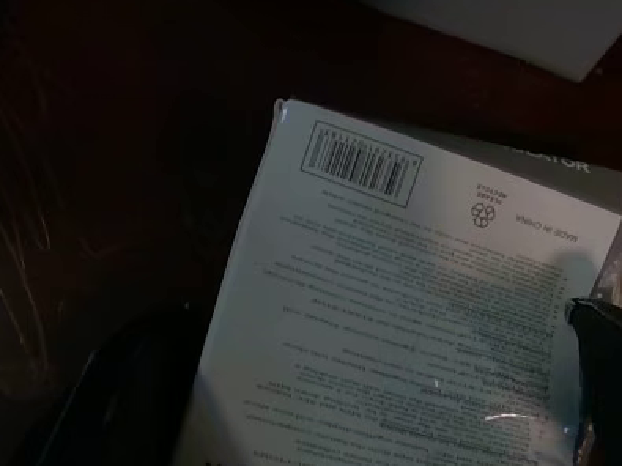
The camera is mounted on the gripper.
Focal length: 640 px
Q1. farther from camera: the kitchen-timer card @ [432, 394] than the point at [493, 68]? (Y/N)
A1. N

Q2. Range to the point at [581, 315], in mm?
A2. The point at [581, 315] lies at roughly 103 mm from the camera.

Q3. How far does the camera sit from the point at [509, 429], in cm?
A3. The point at [509, 429] lies at roughly 9.7 cm from the camera.

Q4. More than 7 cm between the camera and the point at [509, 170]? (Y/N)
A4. Y

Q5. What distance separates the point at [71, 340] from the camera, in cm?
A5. Looking through the camera, the point at [71, 340] is about 10.8 cm away.

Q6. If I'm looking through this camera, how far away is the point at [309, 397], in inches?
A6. The estimated depth of the point at [309, 397] from the camera is 3.7 in.

